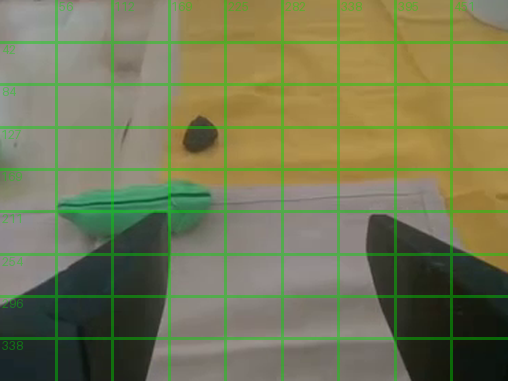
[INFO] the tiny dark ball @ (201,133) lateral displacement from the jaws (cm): 3.2 to the left
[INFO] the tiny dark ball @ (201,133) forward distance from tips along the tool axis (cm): 22.8
